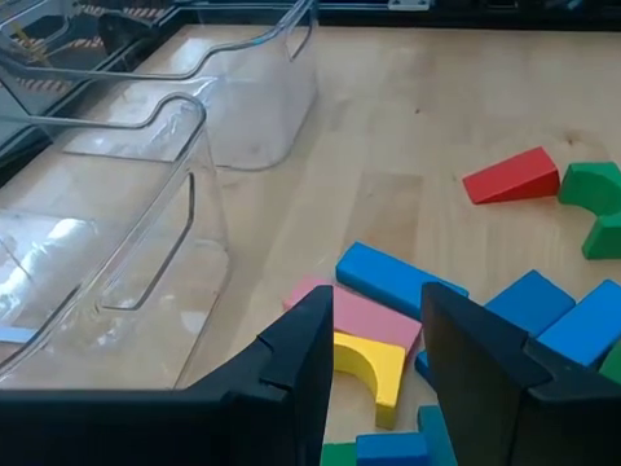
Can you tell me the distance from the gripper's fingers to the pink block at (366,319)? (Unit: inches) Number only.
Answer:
4.5
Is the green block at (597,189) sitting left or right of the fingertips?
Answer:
right
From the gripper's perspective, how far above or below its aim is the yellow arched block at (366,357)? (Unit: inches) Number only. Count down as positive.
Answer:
2.4
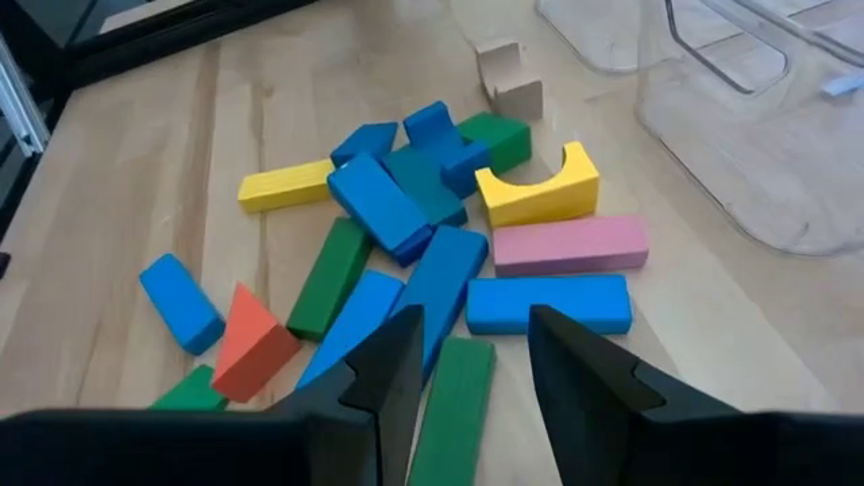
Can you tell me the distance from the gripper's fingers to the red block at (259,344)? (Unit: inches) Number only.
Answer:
5.9
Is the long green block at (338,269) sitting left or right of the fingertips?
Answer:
left
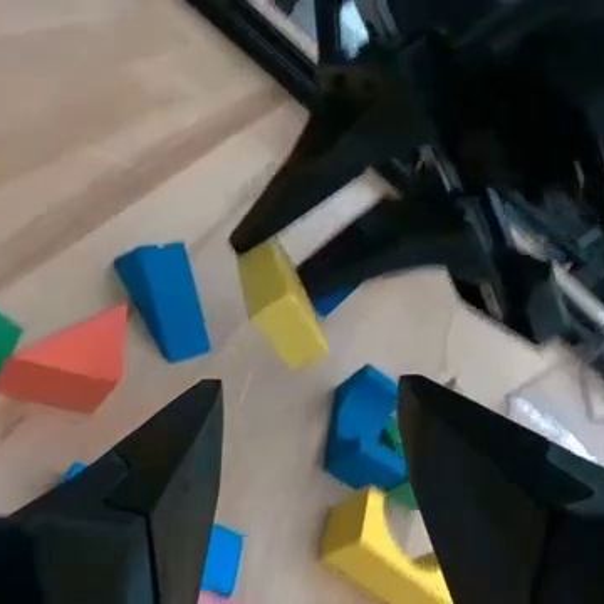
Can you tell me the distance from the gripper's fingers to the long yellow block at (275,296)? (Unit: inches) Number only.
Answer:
2.3
